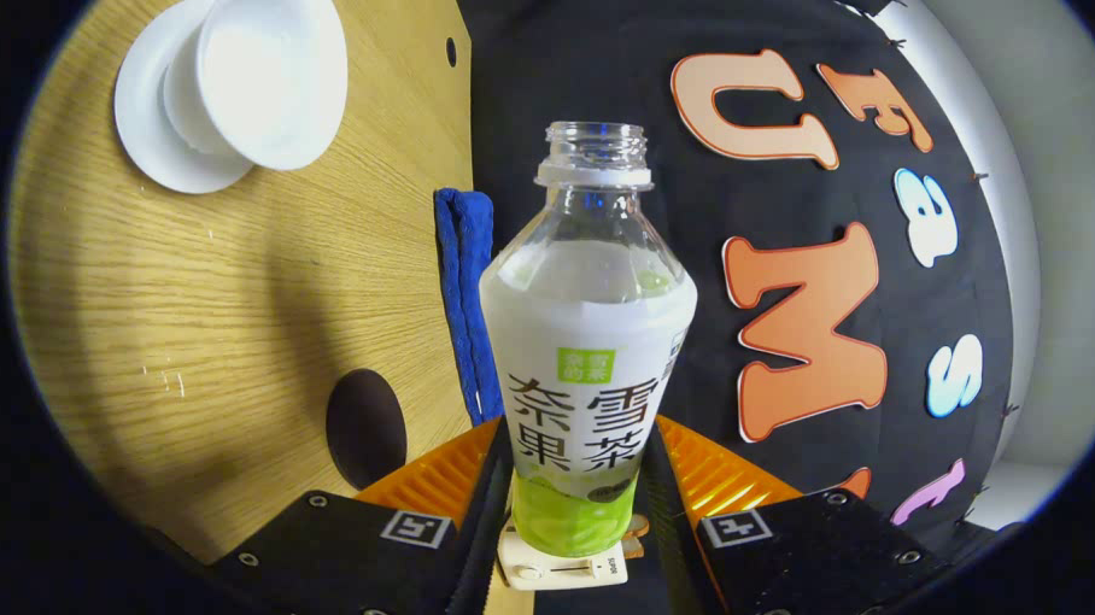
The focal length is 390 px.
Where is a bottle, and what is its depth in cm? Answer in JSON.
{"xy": [589, 297], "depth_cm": 8.3}
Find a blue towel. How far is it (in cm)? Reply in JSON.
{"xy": [466, 212], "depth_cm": 39.8}
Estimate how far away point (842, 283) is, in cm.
53.2
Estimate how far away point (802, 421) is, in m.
0.48
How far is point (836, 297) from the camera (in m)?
0.53
